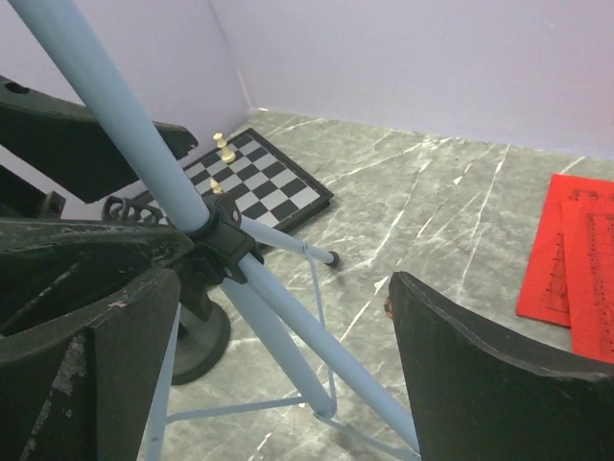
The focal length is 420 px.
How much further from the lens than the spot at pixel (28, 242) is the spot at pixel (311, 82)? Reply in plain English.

The difference in camera distance, the spot at pixel (311, 82) minus the spot at pixel (28, 242), is 63.6 cm.

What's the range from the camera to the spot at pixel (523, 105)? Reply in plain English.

Along the camera's viewing axis, the spot at pixel (523, 105) is 54.7 cm out.

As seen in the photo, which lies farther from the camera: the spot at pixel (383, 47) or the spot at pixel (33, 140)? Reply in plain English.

Of the two, the spot at pixel (383, 47) and the spot at pixel (33, 140), the farther is the spot at pixel (383, 47).

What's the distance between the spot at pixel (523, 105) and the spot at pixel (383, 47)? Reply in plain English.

The vector from the spot at pixel (523, 105) to the spot at pixel (383, 47) has a length of 21.7 cm.

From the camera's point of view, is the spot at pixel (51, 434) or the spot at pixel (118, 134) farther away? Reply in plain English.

Of the spot at pixel (118, 134) and the spot at pixel (51, 434), the more remote from the camera is the spot at pixel (118, 134).

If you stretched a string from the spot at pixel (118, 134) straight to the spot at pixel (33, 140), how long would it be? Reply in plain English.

distance from the spot at pixel (118, 134) to the spot at pixel (33, 140) is roughly 4.9 cm

